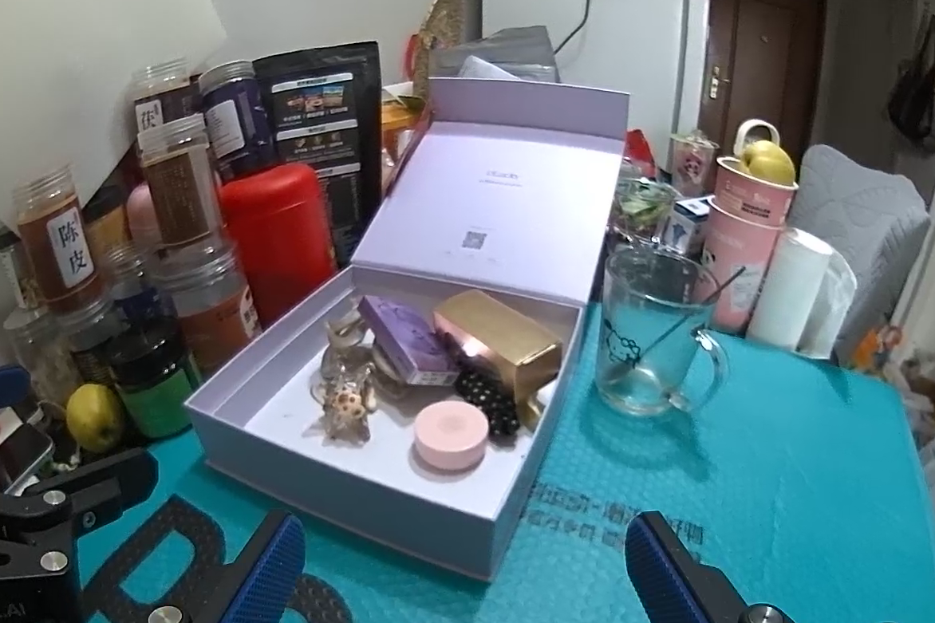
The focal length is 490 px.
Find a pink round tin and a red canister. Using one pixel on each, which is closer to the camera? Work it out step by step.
Pink round tin: pixel (450, 436), depth ~ 31.9 cm
Red canister: pixel (273, 239), depth ~ 39.4 cm
Compare the depths: 31.9 < 39.4
Closer: pink round tin
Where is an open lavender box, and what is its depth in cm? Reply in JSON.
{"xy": [349, 498], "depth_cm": 26.6}
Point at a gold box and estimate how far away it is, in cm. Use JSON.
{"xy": [500, 335], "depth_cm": 34.6}
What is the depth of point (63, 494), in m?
0.098
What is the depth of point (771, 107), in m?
2.730
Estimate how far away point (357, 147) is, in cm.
47.0
